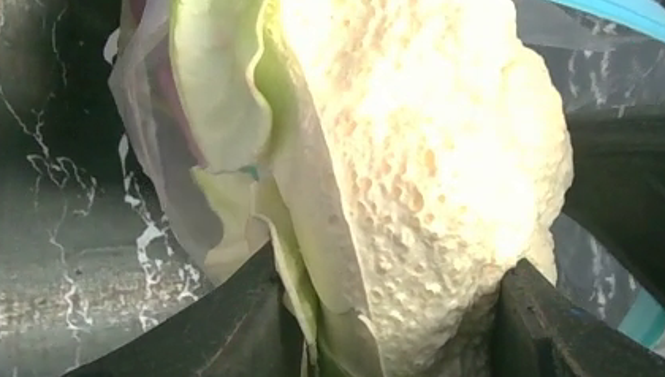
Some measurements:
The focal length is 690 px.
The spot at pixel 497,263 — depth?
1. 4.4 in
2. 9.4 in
1.
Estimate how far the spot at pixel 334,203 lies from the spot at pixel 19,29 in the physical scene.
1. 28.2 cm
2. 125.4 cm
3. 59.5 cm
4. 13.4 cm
1.
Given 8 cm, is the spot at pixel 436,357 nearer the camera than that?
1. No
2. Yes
1.
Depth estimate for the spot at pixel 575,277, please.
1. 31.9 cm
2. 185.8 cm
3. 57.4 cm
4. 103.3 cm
3.
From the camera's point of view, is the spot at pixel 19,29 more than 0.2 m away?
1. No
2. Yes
2.
